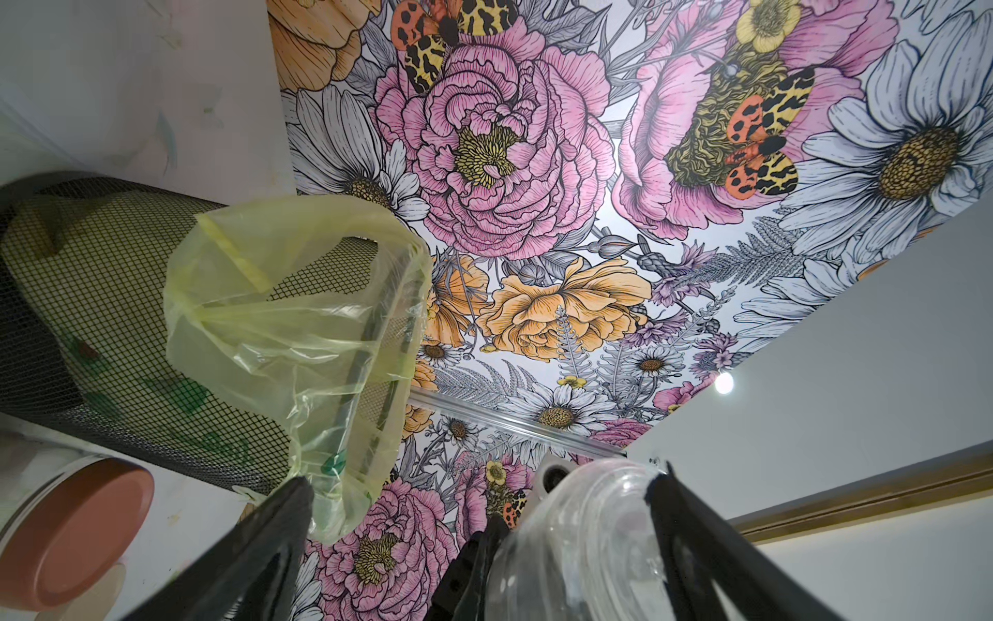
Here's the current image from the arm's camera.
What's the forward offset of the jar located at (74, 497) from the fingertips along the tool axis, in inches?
3.3 in
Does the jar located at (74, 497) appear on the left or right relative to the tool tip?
Left
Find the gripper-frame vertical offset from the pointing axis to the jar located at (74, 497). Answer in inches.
4.7 in down
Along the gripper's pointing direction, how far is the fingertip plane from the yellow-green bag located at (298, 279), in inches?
4.9 in
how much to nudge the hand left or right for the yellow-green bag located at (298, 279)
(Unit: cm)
10.9 cm to the left
